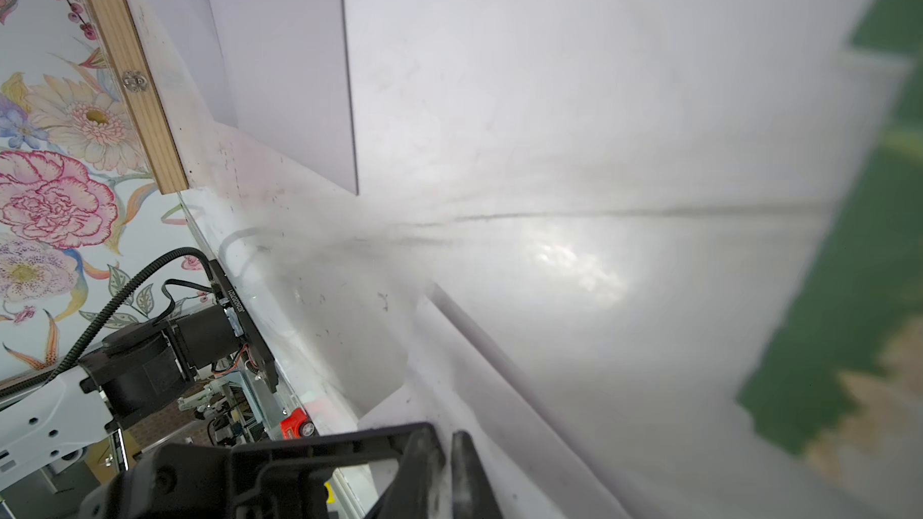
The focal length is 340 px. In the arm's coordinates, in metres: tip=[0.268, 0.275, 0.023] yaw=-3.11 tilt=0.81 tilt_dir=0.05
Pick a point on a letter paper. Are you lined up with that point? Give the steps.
Letter paper: at (510, 432)
Where the gripper would land, going straight down: (477, 419)
Gap right in the image ≈ 0.012 m
Gap up in the image ≈ 0.006 m (measured in the arm's xy plane; from this camera angle, the point appears below the landing spot)
Image right, in the arm's axes = (cos(yaw), sin(yaw)) = (cos(-3.11), sin(-3.11)) = (-1.000, -0.032)
Image up, in the arm's axes = (-sin(yaw), cos(yaw)) = (0.032, -1.000)
Move = gap right * image right + gap up * image up = 0.012 * (-1.000, -0.032) + 0.006 * (0.032, -1.000) = (-0.012, -0.006) m
New position = tip + move = (0.268, 0.275) + (-0.012, -0.006) = (0.256, 0.269) m
Length of the move = sqrt((-0.012)^2 + (-0.006)^2) = 0.013 m
Lined up (within 0.02 m)? 0.013 < 0.02, so yes
